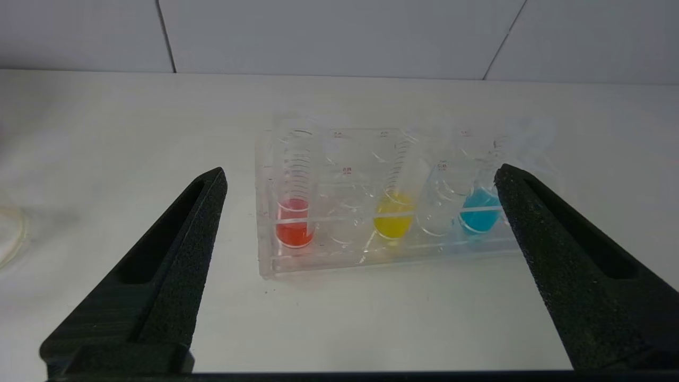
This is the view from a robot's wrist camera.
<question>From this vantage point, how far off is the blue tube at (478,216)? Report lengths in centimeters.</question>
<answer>roughly 27.7 centimeters</answer>
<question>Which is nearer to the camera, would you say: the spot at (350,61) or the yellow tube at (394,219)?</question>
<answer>the yellow tube at (394,219)</answer>
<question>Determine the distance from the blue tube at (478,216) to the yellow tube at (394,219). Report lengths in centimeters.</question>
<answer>roughly 7.1 centimeters</answer>
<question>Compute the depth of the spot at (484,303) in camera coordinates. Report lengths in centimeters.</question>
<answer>roughly 27.8 centimeters</answer>
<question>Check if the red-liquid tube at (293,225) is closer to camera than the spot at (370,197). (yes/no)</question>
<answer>yes</answer>
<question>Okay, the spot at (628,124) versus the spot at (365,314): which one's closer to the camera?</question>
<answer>the spot at (365,314)</answer>
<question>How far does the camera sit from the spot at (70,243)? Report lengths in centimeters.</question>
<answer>roughly 26.0 centimeters</answer>
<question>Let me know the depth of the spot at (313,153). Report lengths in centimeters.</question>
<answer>roughly 34.9 centimeters</answer>
